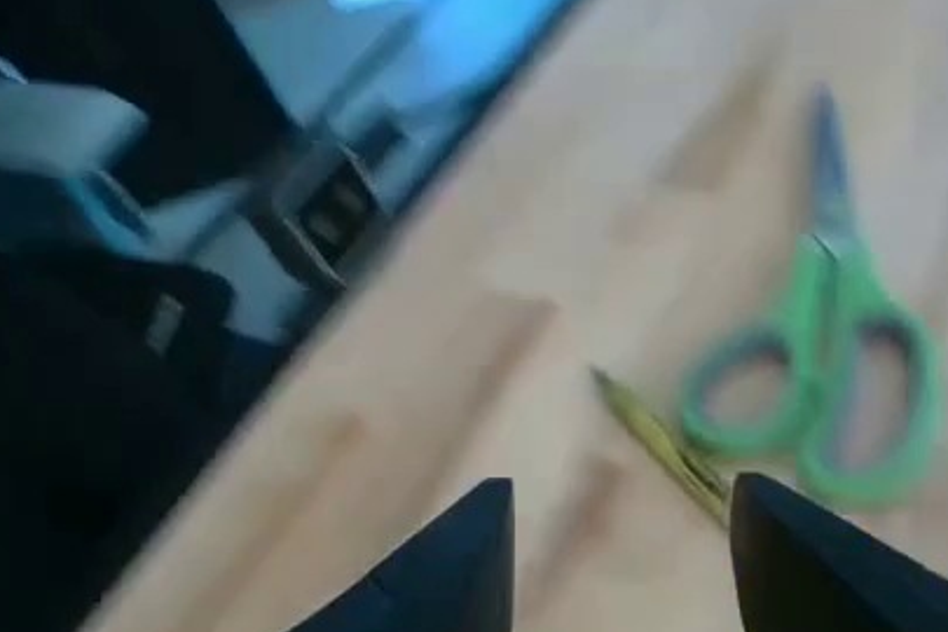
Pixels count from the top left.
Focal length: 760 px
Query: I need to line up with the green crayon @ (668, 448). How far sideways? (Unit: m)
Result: Measured left/right from the fingertips, the green crayon @ (668, 448) sits 0.025 m to the right.
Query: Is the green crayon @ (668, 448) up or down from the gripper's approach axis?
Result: To aim directly at the green crayon @ (668, 448), the end effector must shift, in its own frame, down.
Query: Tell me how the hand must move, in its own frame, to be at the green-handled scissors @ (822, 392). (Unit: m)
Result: The fingertips will meet the green-handled scissors @ (822, 392) after a gripper-frame move of 0.072 m to the right, 0.031 m down and 0.119 m forward.
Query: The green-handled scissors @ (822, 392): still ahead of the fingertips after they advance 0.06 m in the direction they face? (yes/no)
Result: yes
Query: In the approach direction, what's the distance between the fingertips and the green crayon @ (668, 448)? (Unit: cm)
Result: The axial distance from the jaws to the green crayon @ (668, 448) is 11.5 cm.
